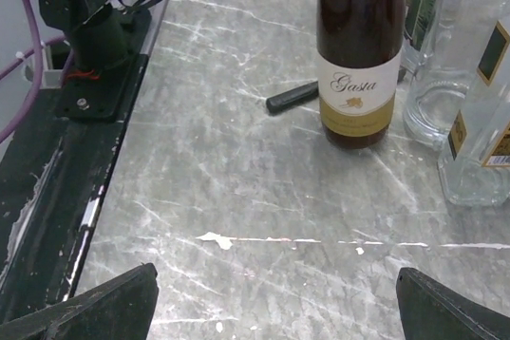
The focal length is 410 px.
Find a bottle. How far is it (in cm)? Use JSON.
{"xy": [359, 24], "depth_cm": 32.0}
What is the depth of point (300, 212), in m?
0.404
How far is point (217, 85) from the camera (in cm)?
49.3
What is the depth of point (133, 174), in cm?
43.1
